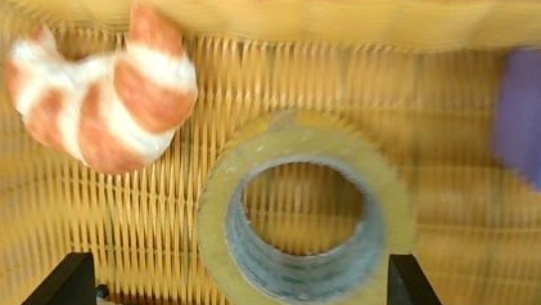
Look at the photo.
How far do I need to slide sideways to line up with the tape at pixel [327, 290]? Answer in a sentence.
The lateral shift required before the jaws line up with the tape at pixel [327, 290] is 1.6 inches right.

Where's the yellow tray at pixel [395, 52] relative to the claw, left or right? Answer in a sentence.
With respect to the fingers, the yellow tray at pixel [395, 52] is located on the right.

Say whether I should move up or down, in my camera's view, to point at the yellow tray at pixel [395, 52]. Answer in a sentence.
The gripper, to aim squarely at the yellow tray at pixel [395, 52], must move in the image up.

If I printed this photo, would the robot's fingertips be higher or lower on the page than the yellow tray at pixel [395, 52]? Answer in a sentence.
In the photo, the robot's fingertips appear lower than the yellow tray at pixel [395, 52].

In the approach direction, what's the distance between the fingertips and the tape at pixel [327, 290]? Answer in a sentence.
Along the gripper's pointing direction, the tape at pixel [327, 290] lies ahead of the fingertips by 4.2 inches.

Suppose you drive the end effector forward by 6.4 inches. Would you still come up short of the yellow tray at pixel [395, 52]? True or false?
false

